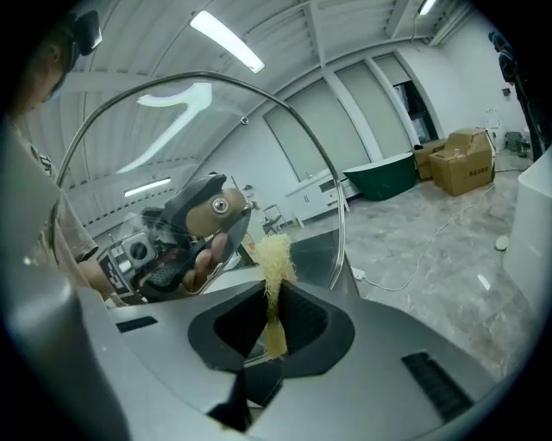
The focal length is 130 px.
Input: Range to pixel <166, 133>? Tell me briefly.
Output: Roughly 5.7 feet from the viewpoint.
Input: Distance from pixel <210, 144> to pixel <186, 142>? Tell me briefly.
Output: Roughly 2.2 feet.
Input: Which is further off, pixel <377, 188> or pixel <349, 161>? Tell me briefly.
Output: The more distant is pixel <349, 161>.
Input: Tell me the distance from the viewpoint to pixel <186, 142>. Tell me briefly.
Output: It's about 7.8 feet away.
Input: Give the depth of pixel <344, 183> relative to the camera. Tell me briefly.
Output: That's 7.8 feet.
